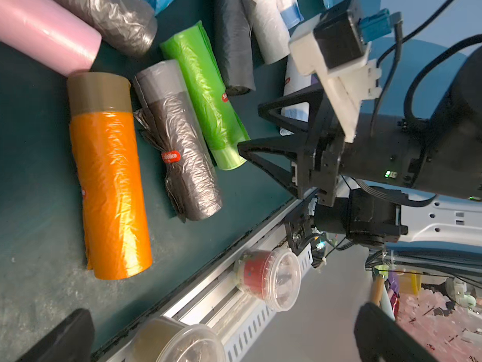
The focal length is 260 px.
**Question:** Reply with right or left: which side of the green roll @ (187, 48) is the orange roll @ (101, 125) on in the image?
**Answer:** left

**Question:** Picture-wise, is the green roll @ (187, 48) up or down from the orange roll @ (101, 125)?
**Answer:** up

